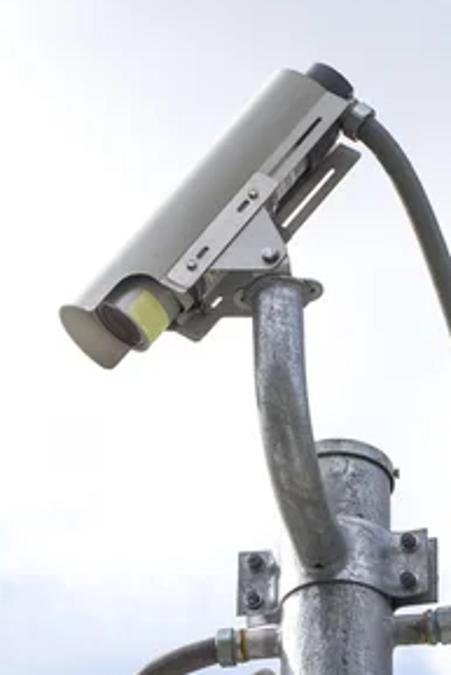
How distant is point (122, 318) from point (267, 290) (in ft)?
1.03

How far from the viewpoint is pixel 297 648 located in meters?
4.07

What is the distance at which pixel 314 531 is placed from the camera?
4079 millimetres

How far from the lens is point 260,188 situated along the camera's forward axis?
4.54 m

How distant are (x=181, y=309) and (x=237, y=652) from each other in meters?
0.75

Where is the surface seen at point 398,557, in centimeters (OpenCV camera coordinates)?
(36, 46, 424)

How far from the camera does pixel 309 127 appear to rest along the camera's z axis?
15.2 feet

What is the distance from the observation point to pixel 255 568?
4.33 meters

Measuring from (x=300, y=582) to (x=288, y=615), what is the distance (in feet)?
0.23

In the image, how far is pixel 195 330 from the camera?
453 centimetres

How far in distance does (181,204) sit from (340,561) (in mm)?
883

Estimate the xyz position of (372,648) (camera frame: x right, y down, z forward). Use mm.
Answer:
(294, 619, 4069)

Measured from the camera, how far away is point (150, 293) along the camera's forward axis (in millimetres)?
4395

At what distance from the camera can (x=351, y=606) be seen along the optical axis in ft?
13.4

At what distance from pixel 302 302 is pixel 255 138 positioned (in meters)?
0.46

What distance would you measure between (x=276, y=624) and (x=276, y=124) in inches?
44.6

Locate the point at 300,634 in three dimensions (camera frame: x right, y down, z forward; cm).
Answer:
(15, 59, 409)

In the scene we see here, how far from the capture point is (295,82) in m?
4.69
